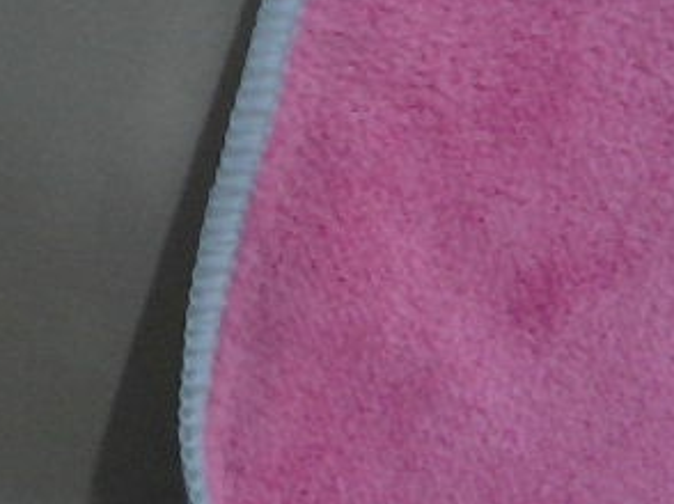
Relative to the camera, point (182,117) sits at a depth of 15.7 centimetres.
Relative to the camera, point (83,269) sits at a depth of 15.6 centimetres.
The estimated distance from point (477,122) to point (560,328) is 4.0 centimetres.
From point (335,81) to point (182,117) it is 2.7 centimetres.
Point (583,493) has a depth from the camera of 20.1 centimetres.
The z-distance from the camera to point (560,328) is 19.4 centimetres.
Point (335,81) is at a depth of 17.0 centimetres.
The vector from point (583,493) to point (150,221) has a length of 9.5 centimetres.
